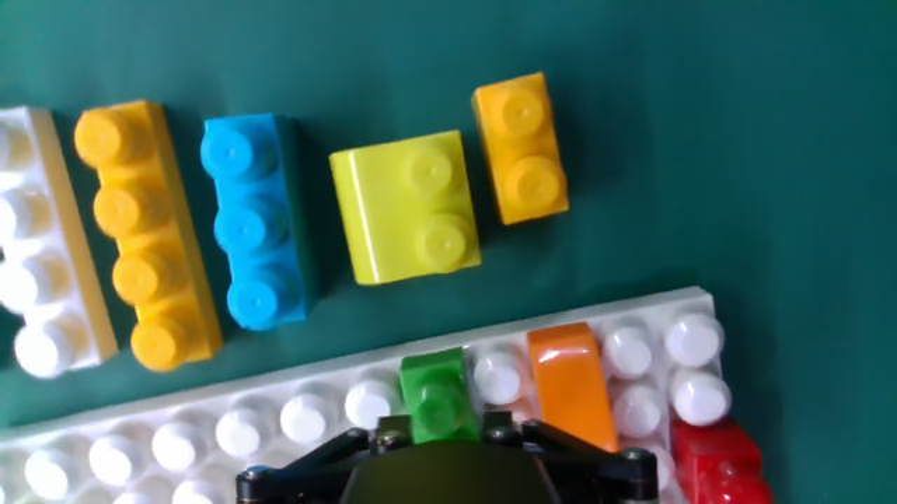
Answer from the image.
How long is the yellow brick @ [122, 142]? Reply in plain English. It's about 12.3 centimeters long.
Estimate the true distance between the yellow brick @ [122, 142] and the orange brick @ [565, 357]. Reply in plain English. Looks like 22.6 centimeters.
